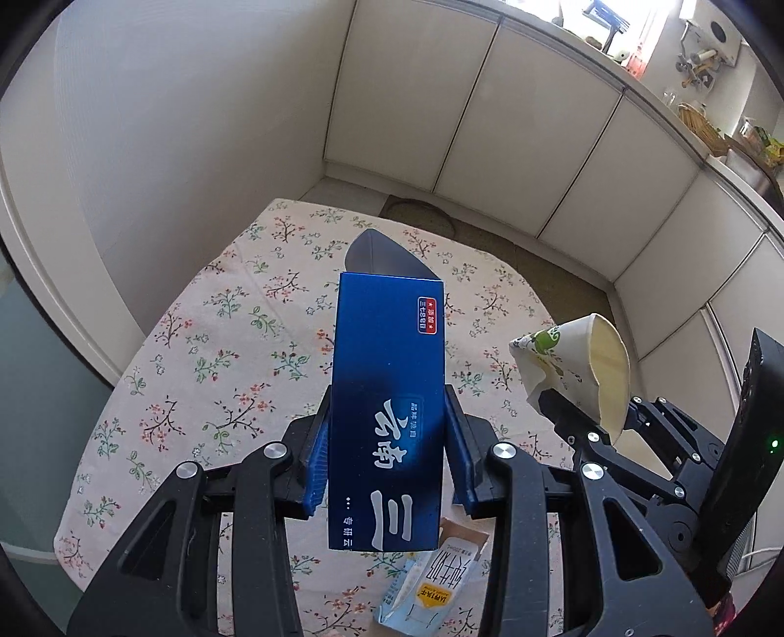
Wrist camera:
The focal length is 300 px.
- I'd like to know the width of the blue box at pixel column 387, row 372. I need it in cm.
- My estimate is 3.8 cm.
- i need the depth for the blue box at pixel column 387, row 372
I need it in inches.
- It's about 4.0 in away.
